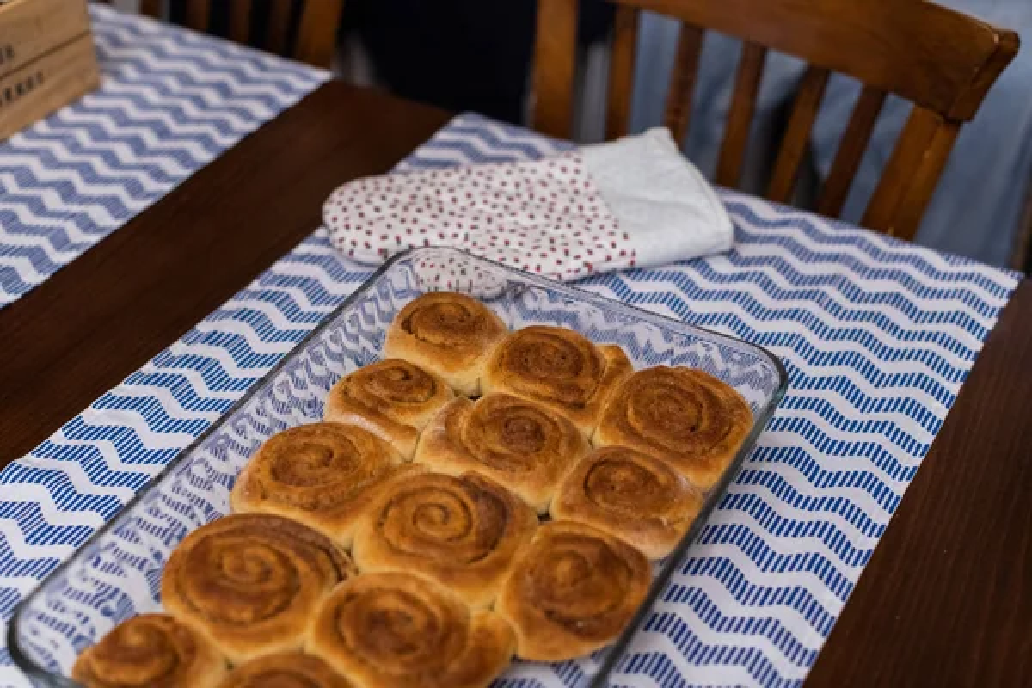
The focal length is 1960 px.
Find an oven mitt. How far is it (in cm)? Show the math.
Location: (540, 210)
Edges: (324, 217), (723, 207)
Apparent size = √((723 - 324)² + (217 - 207)²) = 399 px
Physical size ≈ 26.4 cm
Distance = focal length × physical size / apparent size = 1960 × 26.4 / 399 = 129.7 cm
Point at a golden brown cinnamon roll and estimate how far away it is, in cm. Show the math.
Location: (251, 582)
Edges: (162, 595), (353, 566)
Apparent size = √((353 - 162)² + (595 - 566)²) = 193 px
Physical size ≈ 9.6 cm
Distance = focal length × physical size / apparent size = 1960 × 9.6 / 193 = 97.5 cm
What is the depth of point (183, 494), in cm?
103.7
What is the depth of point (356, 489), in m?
1.028
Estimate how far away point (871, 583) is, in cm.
107.1
